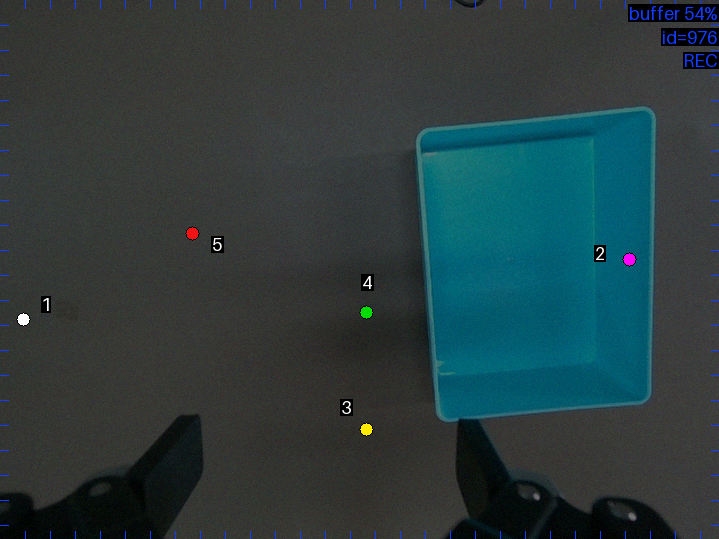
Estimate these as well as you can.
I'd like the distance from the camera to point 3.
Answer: 59 cm
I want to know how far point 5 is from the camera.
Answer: 55 cm
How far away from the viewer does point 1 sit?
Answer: 57 cm
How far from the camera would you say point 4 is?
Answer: 56 cm
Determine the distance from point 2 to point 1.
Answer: 76 cm
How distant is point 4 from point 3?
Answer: 16 cm
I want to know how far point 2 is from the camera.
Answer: 48 cm
